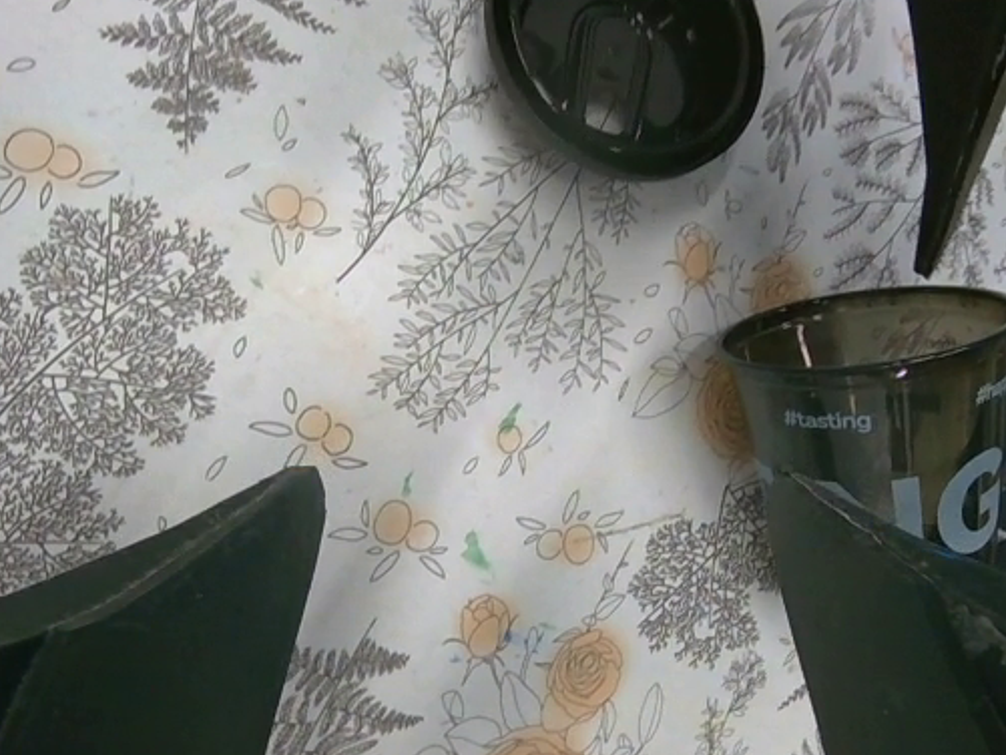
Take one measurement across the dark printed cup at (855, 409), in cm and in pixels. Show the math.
Physical size ≈ 7.2 cm
Opposite edges: (742, 396), (1003, 426)
Apparent size = √((1003 − 742)² + (426 − 396)²) = 263 px
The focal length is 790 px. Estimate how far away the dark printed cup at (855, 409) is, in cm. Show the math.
Distance from the camera = focal length × physical size ÷ apparent size = 790 × 7.2 ÷ 263 = 21.6 cm
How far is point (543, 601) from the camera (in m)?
0.25
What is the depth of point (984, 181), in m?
0.33
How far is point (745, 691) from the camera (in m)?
0.28
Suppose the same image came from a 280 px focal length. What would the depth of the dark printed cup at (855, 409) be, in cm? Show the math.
Distance from the camera = focal length × physical size ÷ apparent size = 280 × 7.2 ÷ 263 = 7.7 cm
